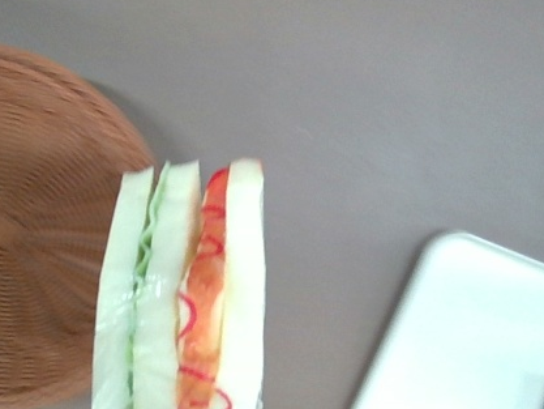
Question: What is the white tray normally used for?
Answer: Holding or serving items

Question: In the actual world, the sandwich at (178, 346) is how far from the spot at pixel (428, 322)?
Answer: The distance is about 0.41m.

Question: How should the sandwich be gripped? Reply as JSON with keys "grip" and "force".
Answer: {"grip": "across the outer bread slices", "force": "gentle"}

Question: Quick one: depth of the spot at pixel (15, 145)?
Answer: Its depth is about 0.41m.

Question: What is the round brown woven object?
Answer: A wicker basket

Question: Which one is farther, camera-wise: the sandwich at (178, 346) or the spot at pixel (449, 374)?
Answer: I think the spot at pixel (449, 374).

